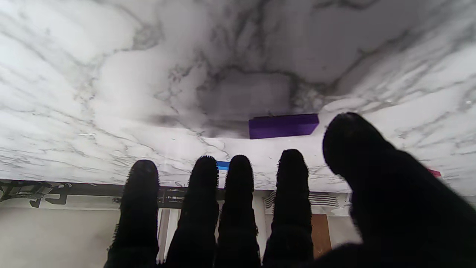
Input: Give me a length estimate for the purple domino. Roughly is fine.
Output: 2 inches
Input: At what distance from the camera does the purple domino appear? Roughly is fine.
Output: 5 inches
